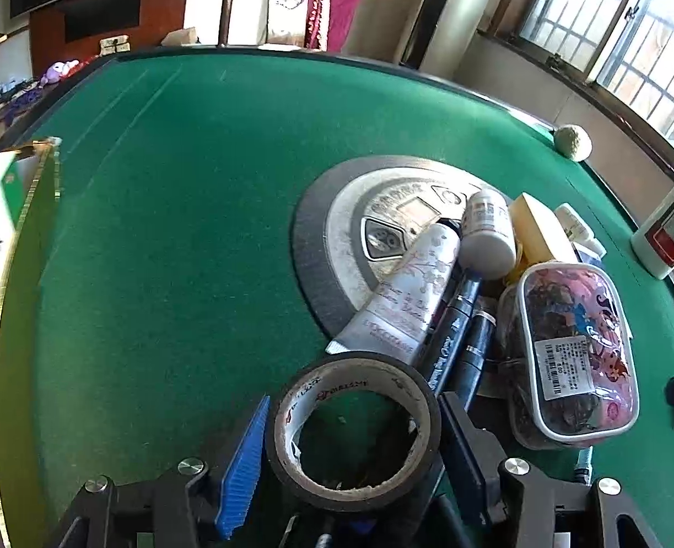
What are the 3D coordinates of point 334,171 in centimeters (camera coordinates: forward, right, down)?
(23.9, -0.2, -7.5)

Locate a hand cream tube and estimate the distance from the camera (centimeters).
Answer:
[410,290], 16.8 centimeters

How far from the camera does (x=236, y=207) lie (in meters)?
0.196

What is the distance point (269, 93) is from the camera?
316 mm

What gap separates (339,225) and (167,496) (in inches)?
6.69

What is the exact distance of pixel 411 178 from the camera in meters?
0.256

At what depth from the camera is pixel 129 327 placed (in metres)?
0.134

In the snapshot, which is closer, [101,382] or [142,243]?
[101,382]

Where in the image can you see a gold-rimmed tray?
(19, 251)

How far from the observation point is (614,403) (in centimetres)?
10.7

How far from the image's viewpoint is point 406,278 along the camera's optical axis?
6.84 inches

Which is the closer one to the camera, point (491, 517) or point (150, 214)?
point (491, 517)

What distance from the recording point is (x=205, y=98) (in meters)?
0.288

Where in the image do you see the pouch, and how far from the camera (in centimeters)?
(576,345), 12.7 centimeters

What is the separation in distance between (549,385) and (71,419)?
209 mm

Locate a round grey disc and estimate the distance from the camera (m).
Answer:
(344, 218), 0.207 m

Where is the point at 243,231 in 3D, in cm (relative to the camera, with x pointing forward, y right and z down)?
(18.5, -5.2, -2.5)

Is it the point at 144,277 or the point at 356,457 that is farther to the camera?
the point at 144,277

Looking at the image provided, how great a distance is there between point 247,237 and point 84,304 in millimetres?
96

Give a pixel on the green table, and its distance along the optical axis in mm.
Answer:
[173,273], 157 mm

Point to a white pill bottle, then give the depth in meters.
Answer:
[485, 229], 0.181 meters

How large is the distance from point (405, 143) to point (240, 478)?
29.9 centimetres

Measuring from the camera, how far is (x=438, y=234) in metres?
0.191
